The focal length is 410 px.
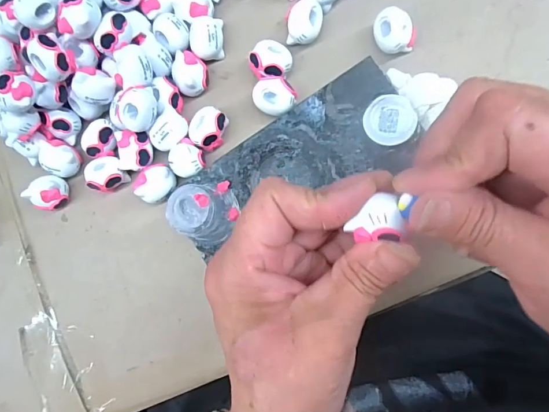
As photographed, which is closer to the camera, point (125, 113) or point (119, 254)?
point (125, 113)

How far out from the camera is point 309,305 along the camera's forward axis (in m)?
0.16

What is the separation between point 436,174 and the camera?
152 millimetres

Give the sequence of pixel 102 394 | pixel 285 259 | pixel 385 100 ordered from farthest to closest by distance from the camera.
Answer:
1. pixel 102 394
2. pixel 385 100
3. pixel 285 259

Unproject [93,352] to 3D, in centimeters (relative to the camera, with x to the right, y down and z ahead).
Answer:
(-12.2, 9.8, 26.5)

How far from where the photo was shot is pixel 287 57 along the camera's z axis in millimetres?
257

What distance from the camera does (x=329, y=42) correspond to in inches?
10.79

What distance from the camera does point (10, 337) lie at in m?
0.27

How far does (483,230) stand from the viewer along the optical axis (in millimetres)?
147

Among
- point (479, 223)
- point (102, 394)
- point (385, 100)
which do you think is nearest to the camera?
point (479, 223)

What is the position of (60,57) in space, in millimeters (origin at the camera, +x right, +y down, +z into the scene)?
(-126, -87, 234)

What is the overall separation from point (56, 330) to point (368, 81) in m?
0.26

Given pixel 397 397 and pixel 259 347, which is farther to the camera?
pixel 397 397

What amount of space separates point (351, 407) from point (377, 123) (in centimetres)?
17.2

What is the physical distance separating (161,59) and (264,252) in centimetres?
16.4

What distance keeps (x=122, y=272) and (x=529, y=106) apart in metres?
0.23

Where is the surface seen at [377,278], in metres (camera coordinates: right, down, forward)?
(0.040, 0.029, 0.164)

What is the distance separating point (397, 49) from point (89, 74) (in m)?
0.19

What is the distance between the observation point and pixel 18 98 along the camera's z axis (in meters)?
0.23

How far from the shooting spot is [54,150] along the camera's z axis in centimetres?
25.7

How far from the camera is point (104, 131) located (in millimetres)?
257

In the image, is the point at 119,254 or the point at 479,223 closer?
the point at 479,223

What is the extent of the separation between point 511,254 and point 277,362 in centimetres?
9.0
